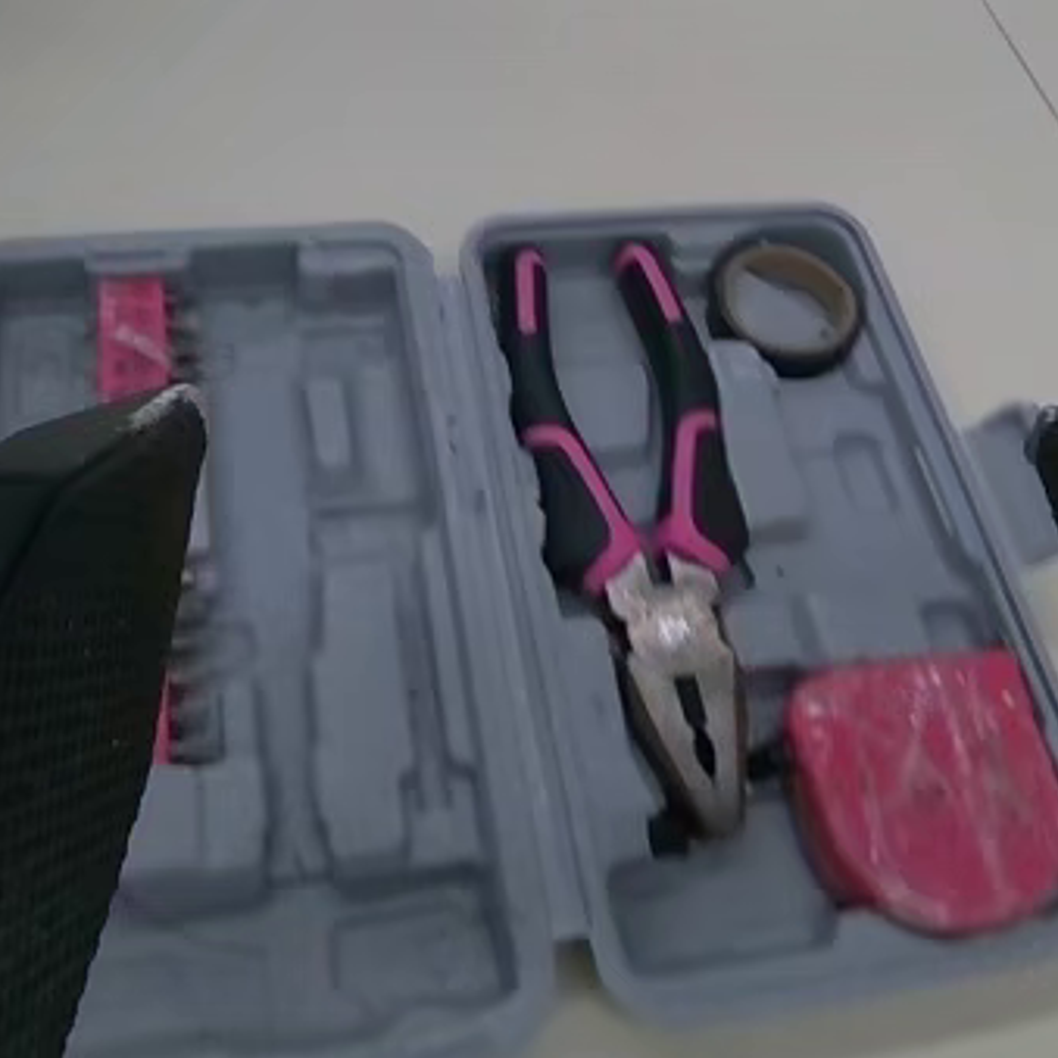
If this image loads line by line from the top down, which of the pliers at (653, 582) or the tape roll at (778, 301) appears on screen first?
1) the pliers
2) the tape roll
2)
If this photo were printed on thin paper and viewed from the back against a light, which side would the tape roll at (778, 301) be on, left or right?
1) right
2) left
2)
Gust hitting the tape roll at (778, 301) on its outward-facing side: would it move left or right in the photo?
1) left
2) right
1)
